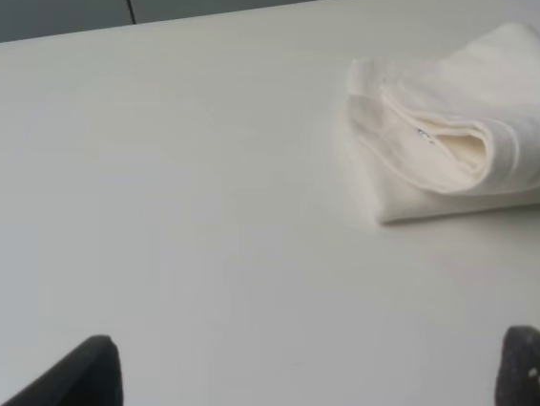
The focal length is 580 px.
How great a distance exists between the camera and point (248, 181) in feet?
1.662

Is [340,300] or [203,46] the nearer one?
[340,300]

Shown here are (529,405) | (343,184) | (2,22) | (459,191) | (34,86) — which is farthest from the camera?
(2,22)

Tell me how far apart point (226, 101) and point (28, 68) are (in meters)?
0.212

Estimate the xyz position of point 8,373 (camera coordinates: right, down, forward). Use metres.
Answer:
(-0.178, 0.115, 0.400)

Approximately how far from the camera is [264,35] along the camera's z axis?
0.641 metres

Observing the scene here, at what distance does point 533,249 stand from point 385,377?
16.6cm

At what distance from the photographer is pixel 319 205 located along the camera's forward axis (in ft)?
1.598

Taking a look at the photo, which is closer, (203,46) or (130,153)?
(130,153)

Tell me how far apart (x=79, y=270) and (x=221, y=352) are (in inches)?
5.22

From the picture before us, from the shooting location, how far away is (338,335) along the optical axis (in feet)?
1.348

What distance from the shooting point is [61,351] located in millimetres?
410

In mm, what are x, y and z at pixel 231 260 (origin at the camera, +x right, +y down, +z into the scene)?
(-30, 45, 454)

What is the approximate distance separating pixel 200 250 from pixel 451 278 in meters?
0.196

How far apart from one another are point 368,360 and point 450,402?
2.31 inches

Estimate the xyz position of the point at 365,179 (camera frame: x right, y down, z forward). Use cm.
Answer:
(8.3, -2.1, 49.9)

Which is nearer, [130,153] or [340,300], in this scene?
[340,300]

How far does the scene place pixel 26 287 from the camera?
1.453 ft

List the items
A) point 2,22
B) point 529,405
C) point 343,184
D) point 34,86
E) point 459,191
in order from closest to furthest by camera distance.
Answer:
point 529,405 < point 459,191 < point 343,184 < point 34,86 < point 2,22

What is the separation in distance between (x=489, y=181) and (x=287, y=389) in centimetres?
20.1

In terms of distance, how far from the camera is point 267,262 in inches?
17.79

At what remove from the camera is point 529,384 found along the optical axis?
10.7 centimetres

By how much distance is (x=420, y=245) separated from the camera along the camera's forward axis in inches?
18.02
